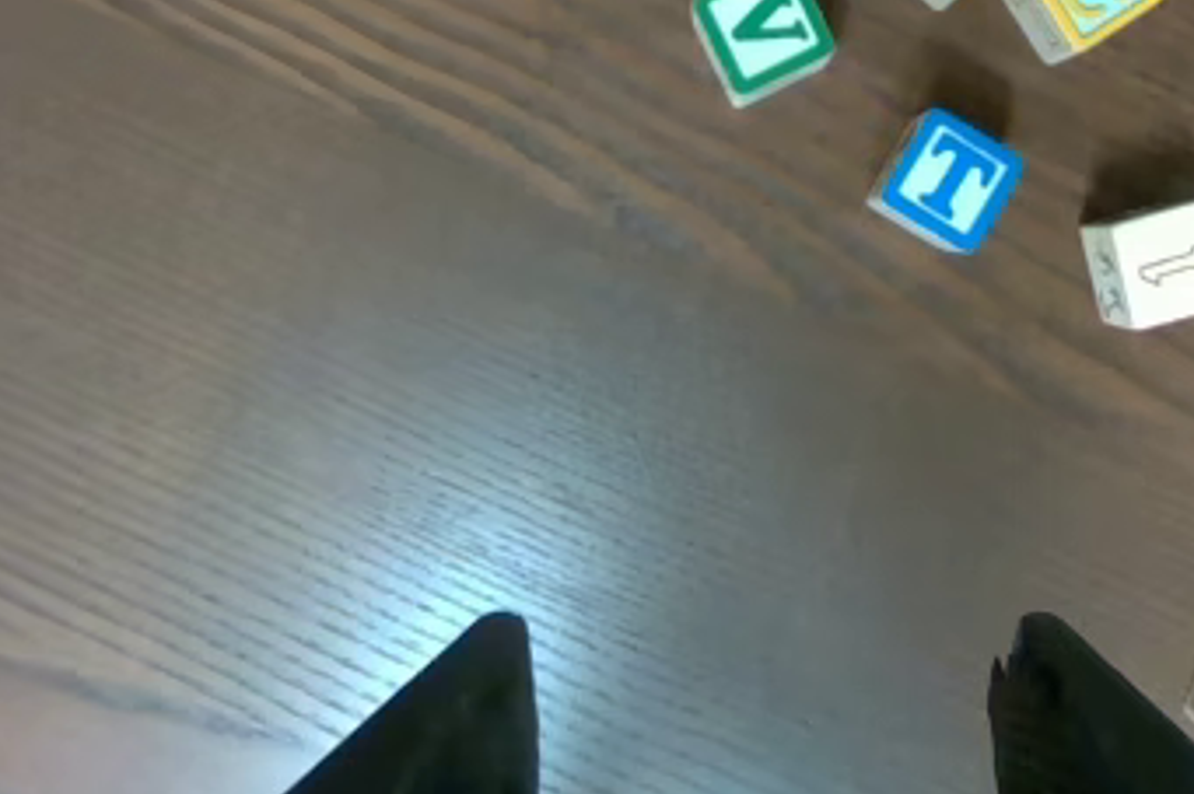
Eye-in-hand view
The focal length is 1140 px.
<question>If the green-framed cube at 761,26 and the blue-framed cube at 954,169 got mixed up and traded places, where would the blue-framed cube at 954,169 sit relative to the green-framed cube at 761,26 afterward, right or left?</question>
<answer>left</answer>
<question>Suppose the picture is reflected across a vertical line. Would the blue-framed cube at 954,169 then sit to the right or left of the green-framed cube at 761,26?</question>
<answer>left</answer>
